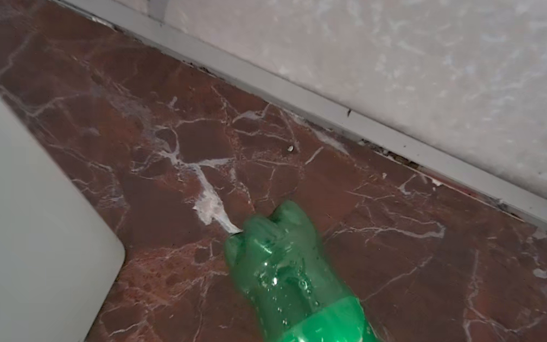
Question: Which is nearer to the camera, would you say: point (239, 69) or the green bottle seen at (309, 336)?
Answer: the green bottle seen at (309, 336)

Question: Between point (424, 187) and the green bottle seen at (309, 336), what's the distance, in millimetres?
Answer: 168 millimetres

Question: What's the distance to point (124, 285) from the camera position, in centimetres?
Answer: 24.7 centimetres

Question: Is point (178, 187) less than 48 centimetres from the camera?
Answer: yes

